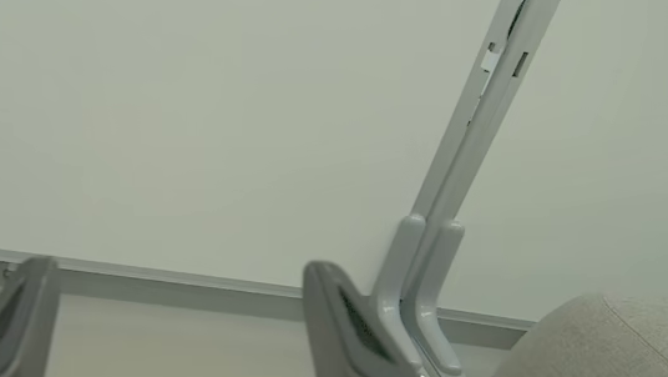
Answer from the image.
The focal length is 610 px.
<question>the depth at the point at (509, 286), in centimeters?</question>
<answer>111.3 cm.</answer>
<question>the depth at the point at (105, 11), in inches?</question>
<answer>28.6 in.</answer>
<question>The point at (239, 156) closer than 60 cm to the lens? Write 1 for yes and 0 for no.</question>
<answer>0</answer>
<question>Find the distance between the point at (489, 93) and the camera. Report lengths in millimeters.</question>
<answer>948 mm.</answer>
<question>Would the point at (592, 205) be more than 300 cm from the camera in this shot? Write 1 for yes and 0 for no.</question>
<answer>0</answer>
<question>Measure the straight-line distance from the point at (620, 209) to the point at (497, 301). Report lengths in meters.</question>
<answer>0.229 m.</answer>
